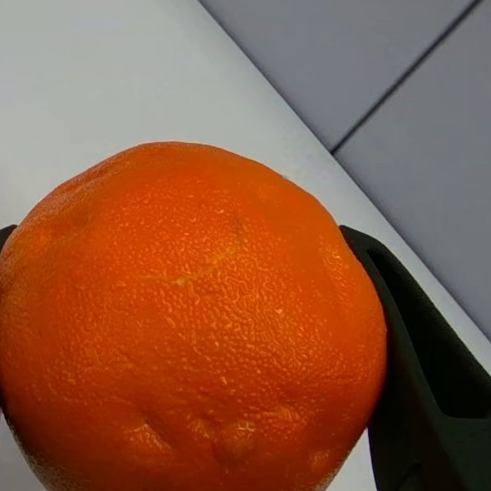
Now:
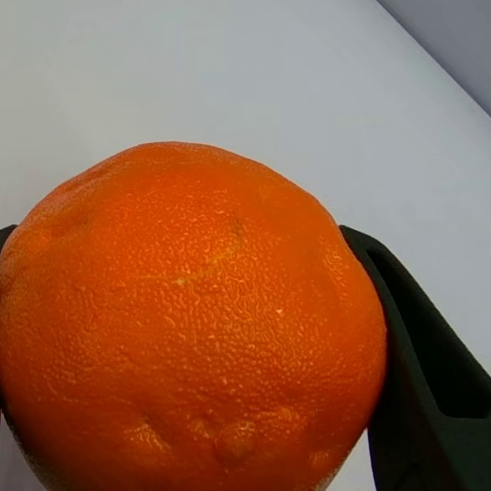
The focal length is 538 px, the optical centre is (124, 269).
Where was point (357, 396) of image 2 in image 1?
on the gripper
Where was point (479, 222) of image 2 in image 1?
hidden
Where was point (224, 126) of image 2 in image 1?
[71, 142]
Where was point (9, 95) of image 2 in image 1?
out of view
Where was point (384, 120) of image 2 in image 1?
[210, 126]
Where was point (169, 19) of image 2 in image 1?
[27, 43]
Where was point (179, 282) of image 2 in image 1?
moved
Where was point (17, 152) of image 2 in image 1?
out of view
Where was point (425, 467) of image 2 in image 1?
on the gripper
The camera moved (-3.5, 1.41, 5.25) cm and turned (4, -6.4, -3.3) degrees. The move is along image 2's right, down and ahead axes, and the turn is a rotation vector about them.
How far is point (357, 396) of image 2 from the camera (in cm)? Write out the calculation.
Same point in image 1: it moves with the camera, so can't triangulate
Depth by eye ≈ 8.2 cm
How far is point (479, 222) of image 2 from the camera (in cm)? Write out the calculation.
Same point in image 1: hidden, so can't triangulate
Depth by eye ≈ 22.6 cm
